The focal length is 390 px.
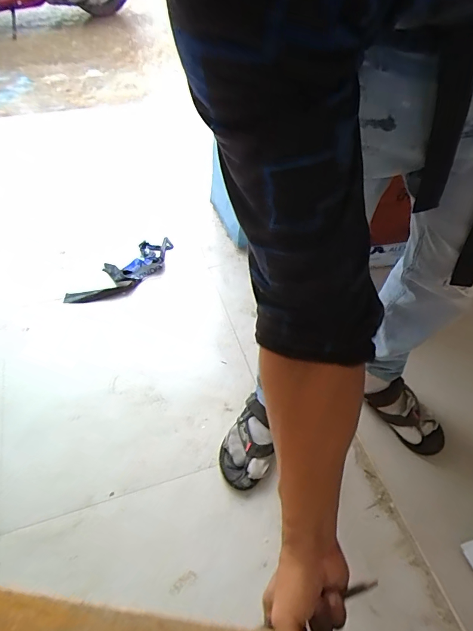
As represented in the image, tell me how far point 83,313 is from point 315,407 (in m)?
0.924

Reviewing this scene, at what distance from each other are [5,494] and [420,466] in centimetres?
88.7

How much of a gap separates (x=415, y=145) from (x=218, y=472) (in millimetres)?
721

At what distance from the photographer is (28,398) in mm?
994

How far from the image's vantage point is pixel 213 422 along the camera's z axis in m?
0.943

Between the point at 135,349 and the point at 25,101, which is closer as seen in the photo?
the point at 135,349

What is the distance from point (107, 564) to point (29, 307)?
0.668 m

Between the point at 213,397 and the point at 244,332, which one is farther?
the point at 244,332

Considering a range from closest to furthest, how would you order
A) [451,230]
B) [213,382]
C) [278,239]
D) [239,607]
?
[278,239]
[451,230]
[239,607]
[213,382]

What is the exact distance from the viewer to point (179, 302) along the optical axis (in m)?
1.287

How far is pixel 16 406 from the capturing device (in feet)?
3.170

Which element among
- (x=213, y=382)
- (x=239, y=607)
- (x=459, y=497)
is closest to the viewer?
(x=239, y=607)

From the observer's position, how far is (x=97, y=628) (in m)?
0.374

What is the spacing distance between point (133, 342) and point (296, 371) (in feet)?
2.805

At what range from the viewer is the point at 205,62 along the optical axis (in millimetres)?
198

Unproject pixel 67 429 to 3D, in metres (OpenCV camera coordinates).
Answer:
(-0.391, 0.264, 0.914)

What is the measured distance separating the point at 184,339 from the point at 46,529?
61.6 cm

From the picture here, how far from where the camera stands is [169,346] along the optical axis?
119.7 cm

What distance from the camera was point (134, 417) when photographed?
37.01 inches

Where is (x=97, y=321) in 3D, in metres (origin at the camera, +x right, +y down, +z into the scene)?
(-0.394, 0.016, 1.114)

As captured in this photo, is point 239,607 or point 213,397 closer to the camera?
point 239,607

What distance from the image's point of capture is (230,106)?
0.214m

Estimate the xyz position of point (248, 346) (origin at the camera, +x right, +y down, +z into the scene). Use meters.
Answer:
(0.032, 0.083, 1.070)
